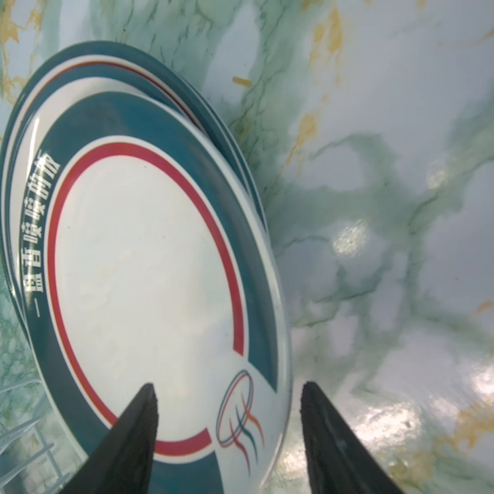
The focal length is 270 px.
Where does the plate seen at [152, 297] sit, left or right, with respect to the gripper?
left

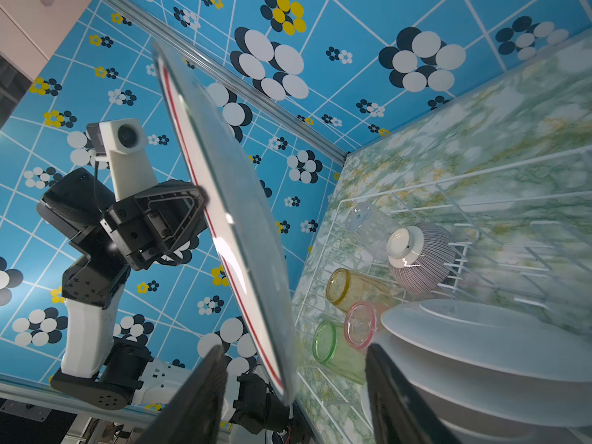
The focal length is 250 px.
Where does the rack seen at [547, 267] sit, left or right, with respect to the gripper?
right

